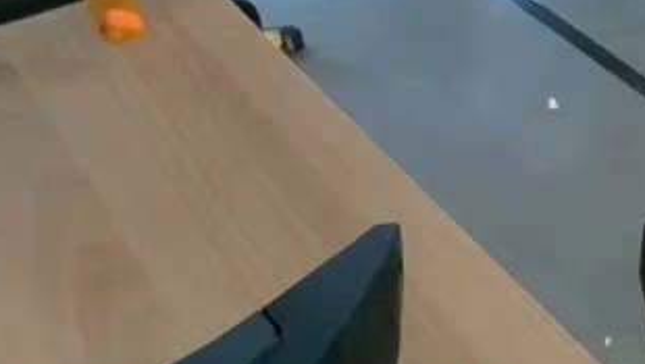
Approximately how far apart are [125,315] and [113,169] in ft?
0.249

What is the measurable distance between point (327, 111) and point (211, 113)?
0.056m

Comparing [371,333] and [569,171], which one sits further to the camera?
[569,171]

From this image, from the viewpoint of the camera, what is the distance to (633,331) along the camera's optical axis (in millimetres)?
1326

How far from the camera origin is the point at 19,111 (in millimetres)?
355

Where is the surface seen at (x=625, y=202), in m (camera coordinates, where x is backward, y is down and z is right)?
(-1.540, 0.055, 0.731)

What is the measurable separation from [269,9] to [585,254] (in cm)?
119.3

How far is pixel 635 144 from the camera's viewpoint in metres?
1.659

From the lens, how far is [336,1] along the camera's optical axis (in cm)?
211.0

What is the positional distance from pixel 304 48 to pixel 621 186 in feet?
3.142

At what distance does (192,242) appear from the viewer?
11.79 inches

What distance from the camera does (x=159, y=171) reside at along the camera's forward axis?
32.5cm

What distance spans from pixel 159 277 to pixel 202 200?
4.0 cm

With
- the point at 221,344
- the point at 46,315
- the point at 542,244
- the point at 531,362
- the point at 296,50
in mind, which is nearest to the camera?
the point at 221,344

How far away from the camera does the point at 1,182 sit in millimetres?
326

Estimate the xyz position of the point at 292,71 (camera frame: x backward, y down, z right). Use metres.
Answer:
(-0.367, -0.059, -0.015)

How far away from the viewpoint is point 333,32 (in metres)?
2.008

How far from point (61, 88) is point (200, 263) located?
0.132 m

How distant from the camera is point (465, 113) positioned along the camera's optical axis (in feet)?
5.797

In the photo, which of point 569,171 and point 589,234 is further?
point 569,171

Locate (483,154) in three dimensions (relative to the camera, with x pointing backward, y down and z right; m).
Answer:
(-1.669, -0.067, 0.407)

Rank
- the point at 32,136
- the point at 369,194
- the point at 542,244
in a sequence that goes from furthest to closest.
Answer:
1. the point at 542,244
2. the point at 32,136
3. the point at 369,194

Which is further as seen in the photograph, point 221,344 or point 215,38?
point 215,38
